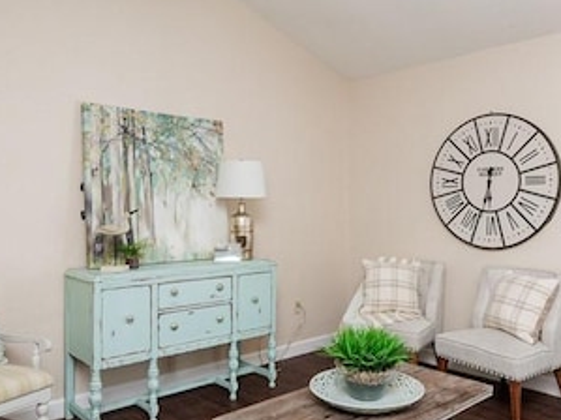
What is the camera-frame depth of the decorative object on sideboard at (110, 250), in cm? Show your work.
Edge pixels: (110, 223), (110, 271)
Physical span across the line of sight ≈ 28.3 cm
Apparent span = 271 - 223 = 48 px
Focal length ≈ 540 px
Distance = focal length · physical span / apparent span = 540 · 28.3 / 48 = 318.4 cm
